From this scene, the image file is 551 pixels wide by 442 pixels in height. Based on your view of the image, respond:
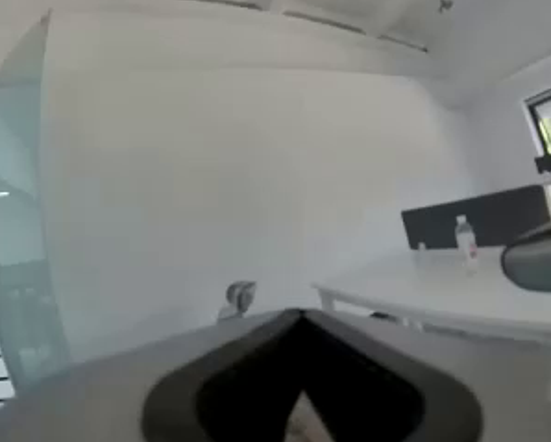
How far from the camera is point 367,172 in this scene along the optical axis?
2357mm

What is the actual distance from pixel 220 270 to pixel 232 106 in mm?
1219

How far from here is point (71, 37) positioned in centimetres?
160.0

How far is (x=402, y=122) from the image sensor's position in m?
2.621

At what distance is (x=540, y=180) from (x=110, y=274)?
422.9cm

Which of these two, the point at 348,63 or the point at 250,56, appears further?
the point at 348,63

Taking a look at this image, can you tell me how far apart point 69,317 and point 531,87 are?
15.601ft

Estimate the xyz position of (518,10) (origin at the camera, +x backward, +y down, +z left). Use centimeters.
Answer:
(-192.1, -226.5, -279.2)

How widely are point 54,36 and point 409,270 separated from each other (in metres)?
2.868

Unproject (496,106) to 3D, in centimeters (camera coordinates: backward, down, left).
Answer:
(-272.8, -134.8, -281.0)

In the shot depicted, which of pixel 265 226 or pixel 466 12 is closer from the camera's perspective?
pixel 265 226

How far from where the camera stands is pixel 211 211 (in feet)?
6.099

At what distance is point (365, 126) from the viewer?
95.53 inches

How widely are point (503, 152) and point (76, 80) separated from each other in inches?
176.71

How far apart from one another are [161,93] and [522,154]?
390.5 cm

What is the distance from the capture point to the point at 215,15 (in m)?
2.077

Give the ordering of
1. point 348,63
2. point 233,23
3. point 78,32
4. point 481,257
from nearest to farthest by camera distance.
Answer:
point 481,257 < point 78,32 < point 233,23 < point 348,63

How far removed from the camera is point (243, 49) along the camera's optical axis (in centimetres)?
214.9

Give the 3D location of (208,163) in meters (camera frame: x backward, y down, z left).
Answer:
(-1.885, -0.393, 0.475)

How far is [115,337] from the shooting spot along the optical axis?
1.556 m

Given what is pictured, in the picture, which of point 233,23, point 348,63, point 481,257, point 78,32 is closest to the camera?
point 481,257

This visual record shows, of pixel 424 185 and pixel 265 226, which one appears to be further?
pixel 424 185

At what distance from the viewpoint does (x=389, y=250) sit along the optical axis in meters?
2.344
